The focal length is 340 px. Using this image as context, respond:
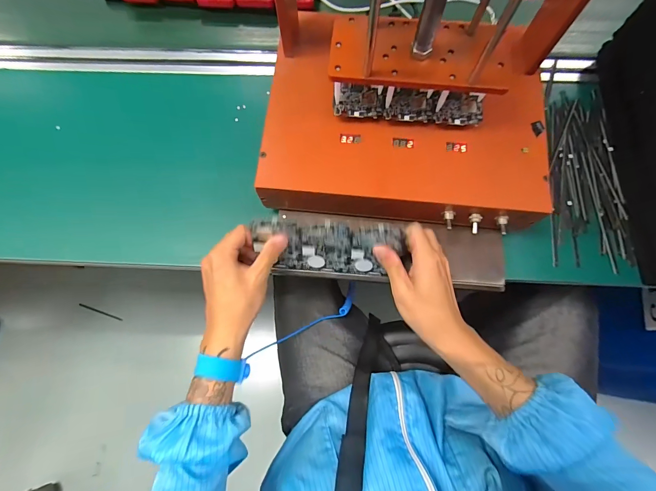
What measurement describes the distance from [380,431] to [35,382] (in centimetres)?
123.6

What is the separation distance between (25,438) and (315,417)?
1149 millimetres

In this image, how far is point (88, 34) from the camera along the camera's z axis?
899 millimetres

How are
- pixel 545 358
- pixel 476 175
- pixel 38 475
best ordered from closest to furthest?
pixel 476 175, pixel 545 358, pixel 38 475

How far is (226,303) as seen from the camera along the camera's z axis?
34.6 cm

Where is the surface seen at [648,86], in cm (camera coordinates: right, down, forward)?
(38.5, -19.1, 40.7)

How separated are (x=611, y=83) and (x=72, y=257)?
97.0 cm

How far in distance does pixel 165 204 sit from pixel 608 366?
3.740 feet

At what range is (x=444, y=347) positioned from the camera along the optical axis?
33.6cm

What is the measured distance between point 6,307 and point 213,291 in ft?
4.89

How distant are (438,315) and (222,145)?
0.80 meters

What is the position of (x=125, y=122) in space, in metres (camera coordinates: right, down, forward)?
(-0.464, -0.282, 0.775)

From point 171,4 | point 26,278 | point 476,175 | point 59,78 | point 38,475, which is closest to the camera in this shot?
point 476,175

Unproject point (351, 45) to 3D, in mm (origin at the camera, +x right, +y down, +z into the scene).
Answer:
(23, -202, 342)

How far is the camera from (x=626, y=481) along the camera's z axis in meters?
0.27

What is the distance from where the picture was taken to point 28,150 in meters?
0.63

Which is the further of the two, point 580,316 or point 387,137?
point 580,316

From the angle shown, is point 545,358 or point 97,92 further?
point 97,92

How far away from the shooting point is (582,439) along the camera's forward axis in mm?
276

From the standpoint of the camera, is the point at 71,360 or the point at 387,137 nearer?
the point at 387,137

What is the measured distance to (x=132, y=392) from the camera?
3.534 ft

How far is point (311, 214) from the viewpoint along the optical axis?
43.5 centimetres

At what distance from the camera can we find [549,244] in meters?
0.43
